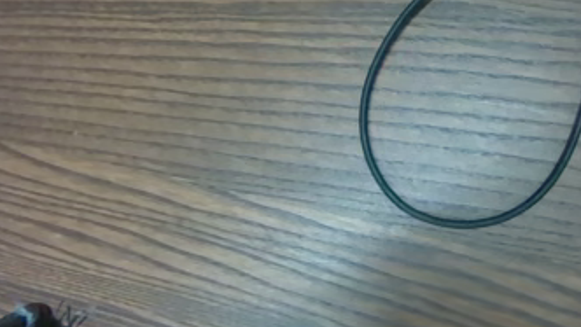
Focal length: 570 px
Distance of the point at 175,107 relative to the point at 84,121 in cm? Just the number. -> 5.3
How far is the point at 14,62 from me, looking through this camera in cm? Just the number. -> 34.0
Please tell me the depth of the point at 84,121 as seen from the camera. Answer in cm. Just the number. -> 32.6
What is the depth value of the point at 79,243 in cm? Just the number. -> 31.9
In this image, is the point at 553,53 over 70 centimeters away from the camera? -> no
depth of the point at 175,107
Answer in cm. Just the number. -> 31.4
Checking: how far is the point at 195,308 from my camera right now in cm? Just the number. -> 30.1
